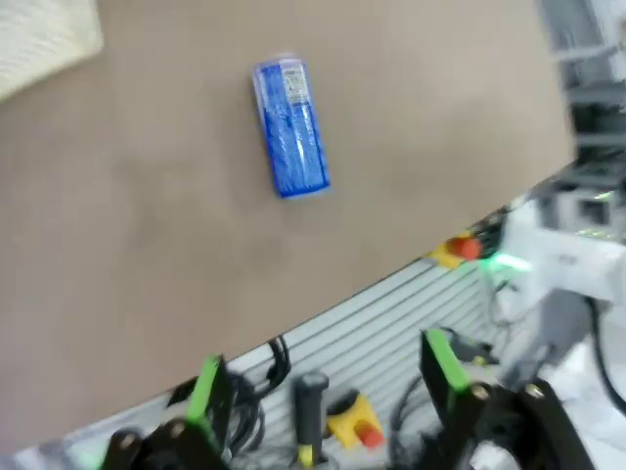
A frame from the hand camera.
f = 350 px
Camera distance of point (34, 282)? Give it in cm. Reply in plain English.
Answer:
In this image, the depth of point (34, 282) is roughly 26.7 centimeters.
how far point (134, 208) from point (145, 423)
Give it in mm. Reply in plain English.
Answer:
The distance of point (134, 208) from point (145, 423) is about 349 millimeters.
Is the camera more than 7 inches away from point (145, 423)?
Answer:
yep
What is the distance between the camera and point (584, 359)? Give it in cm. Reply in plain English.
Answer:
The z-distance from the camera to point (584, 359) is 88.4 centimeters.
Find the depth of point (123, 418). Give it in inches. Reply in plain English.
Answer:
Along the camera's viewing axis, point (123, 418) is 17.0 inches out.
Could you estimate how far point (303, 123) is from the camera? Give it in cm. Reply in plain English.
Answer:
The depth of point (303, 123) is 30.8 centimeters.
